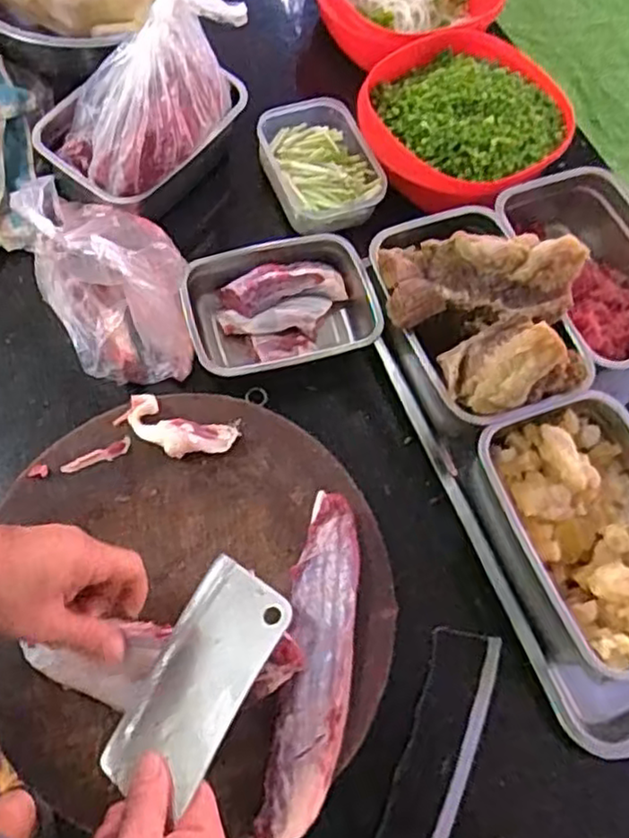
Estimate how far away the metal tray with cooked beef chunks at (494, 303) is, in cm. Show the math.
Endpoints: (369, 256), (589, 256)
Physical span ≈ 19.7 cm
Apparent span = 589 - 369 = 220 px
Focal length ≈ 690 px
Distance = focal length · physical span / apparent span = 690 · 19.7 / 220 = 61.8 cm
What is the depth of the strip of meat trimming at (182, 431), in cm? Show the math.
Endpoints: (124, 413), (231, 448)
Physical span ≈ 9.9 cm
Apparent span = √((231 - 124)² + (448 - 413)²) = 113 px
Distance = focal length · physical span / apparent span = 690 · 9.9 / 113 = 60.5 cm
